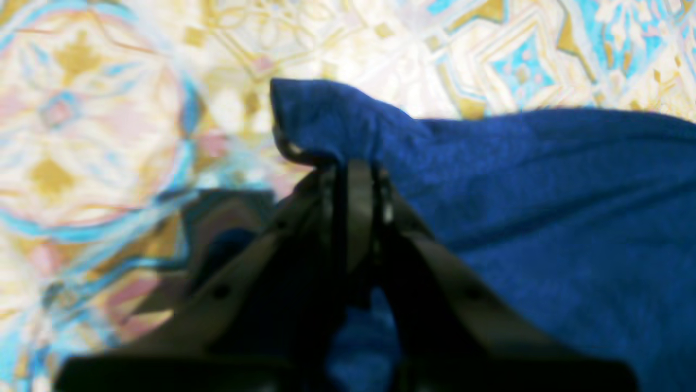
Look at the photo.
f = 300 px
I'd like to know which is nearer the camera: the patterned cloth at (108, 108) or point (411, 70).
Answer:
The patterned cloth at (108, 108).
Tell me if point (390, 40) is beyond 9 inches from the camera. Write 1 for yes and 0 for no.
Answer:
0
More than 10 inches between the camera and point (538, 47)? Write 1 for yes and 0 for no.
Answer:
0
